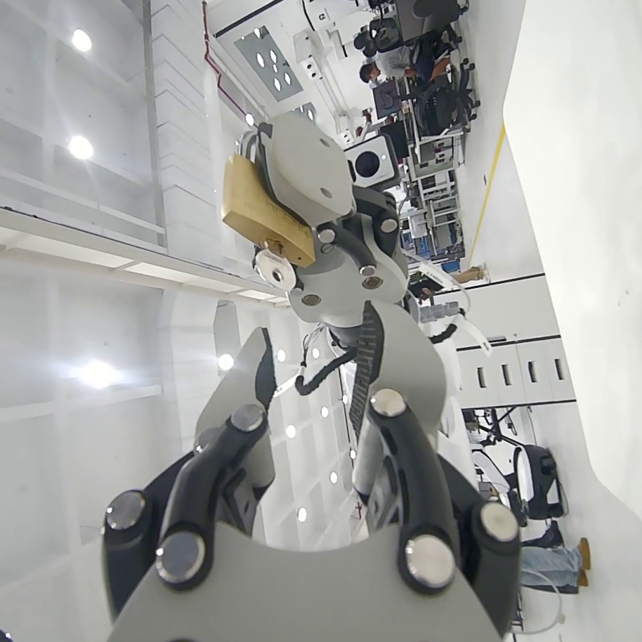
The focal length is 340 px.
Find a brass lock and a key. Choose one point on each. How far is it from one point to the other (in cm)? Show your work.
Brass lock: pixel (263, 207), depth ≈ 18.7 cm
Key: pixel (277, 274), depth ≈ 20.7 cm
Difference across the image ≈ 3.5 cm
Depth difference = 20.7 - 18.7 = 2.0 cm
Straight-line distance = √(difference across the image² + depth difference²) = √(3.5² + 2.0²) = 4.0 cm
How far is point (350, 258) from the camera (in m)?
0.233
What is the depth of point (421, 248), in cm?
663.3
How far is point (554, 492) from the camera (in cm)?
305.8
